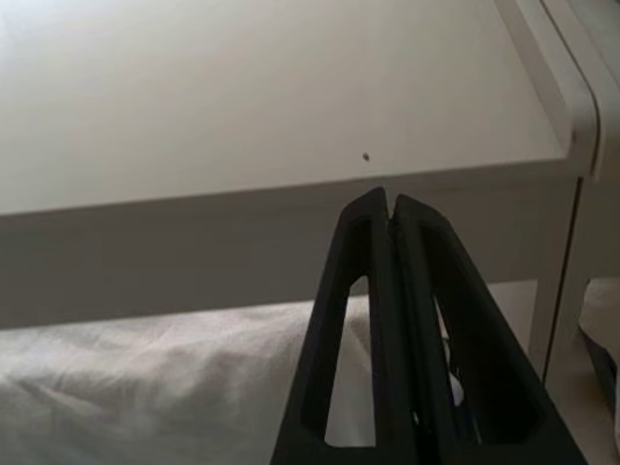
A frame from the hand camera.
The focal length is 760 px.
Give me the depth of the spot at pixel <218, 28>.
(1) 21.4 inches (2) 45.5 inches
1
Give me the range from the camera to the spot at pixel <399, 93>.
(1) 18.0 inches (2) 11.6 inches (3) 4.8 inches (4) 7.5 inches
1
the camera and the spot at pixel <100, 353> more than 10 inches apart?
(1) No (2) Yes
2
